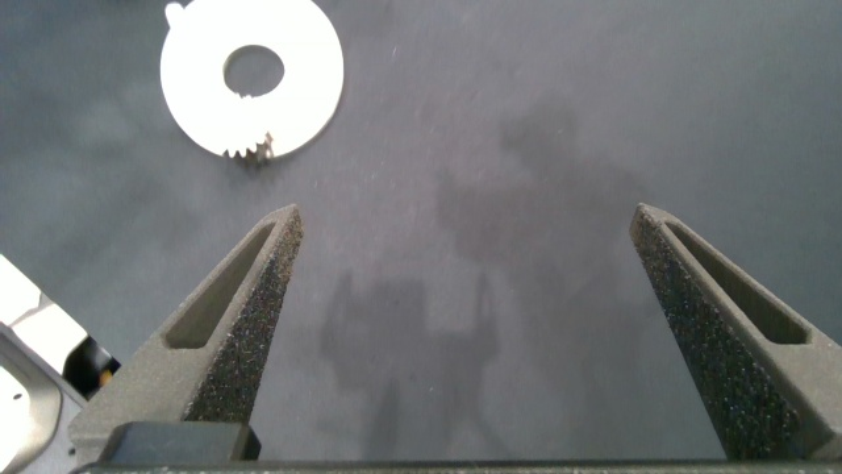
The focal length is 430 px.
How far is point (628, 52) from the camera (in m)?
0.356
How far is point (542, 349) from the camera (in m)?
0.331
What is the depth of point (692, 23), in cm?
36.1
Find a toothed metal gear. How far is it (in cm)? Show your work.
Pixel: (246, 127)
Edge pixels: (162, 80), (342, 80)
Size in the image = 342 - 162 = 180 px
True size ≈ 13.7 cm
Depth = focal length · true size / size in the image = 430 · 13.7 / 180 = 32.7 cm
